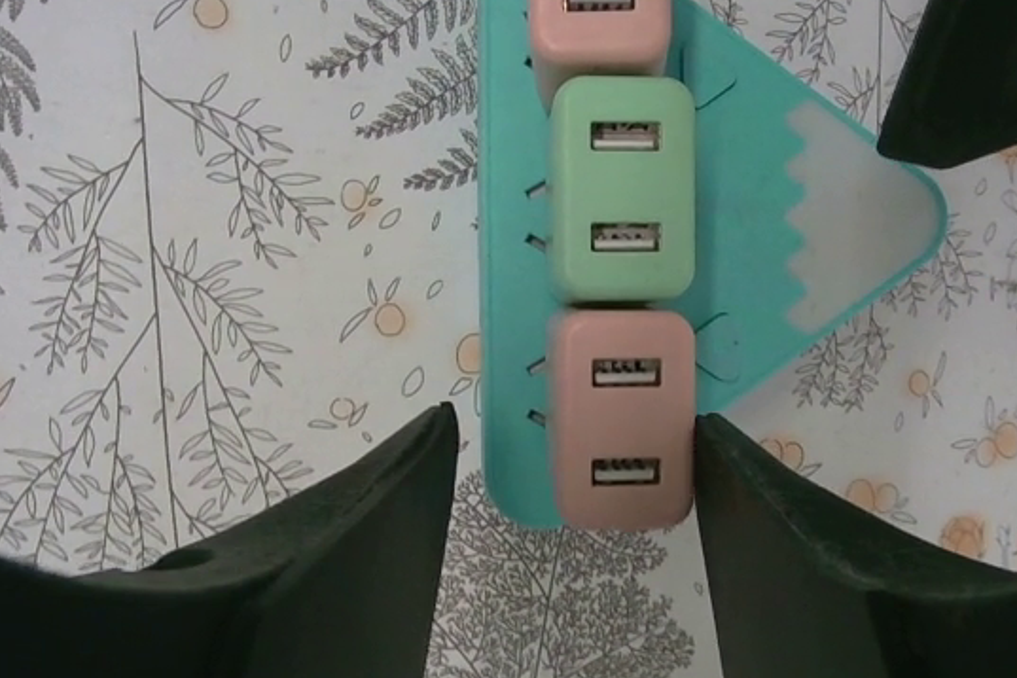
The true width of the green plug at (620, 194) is 1.0 in.
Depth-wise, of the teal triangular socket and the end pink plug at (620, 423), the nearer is the end pink plug.
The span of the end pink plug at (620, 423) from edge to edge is 1.0 in.
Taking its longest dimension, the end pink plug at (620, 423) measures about 1.6 in.
